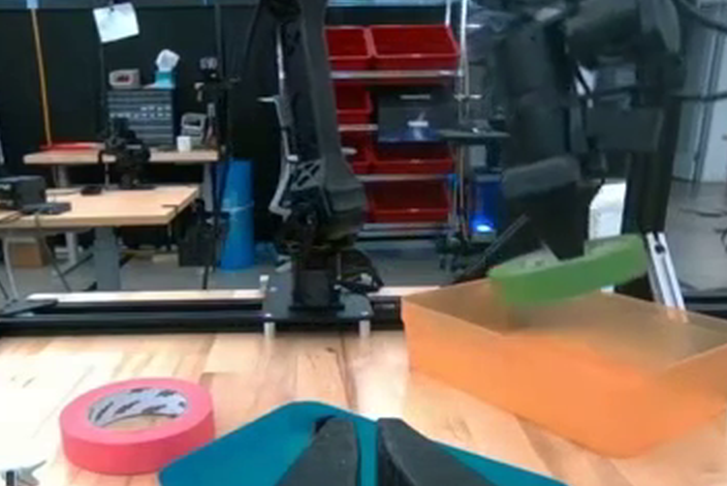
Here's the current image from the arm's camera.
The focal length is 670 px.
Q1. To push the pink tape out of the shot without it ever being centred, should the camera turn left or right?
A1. Right

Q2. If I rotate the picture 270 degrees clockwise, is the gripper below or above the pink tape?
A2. Above

